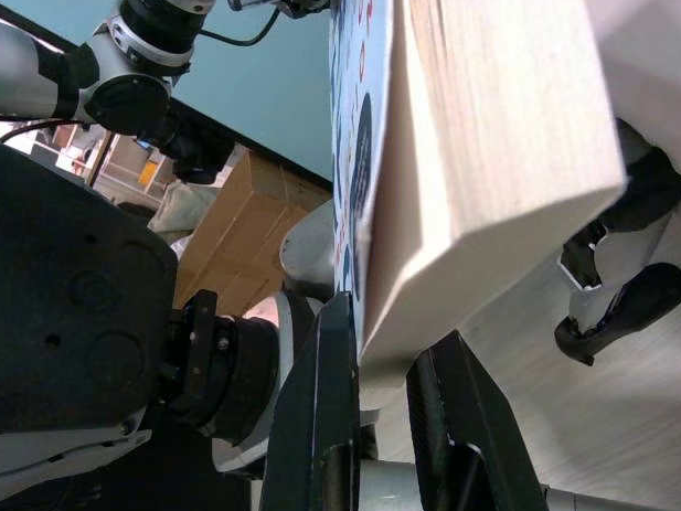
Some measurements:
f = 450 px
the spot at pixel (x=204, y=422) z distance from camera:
227 mm
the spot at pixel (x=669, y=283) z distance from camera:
608 mm
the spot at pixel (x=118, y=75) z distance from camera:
340 mm
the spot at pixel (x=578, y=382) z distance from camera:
698 mm
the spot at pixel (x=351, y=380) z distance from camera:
72 mm
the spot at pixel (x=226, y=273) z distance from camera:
987 mm
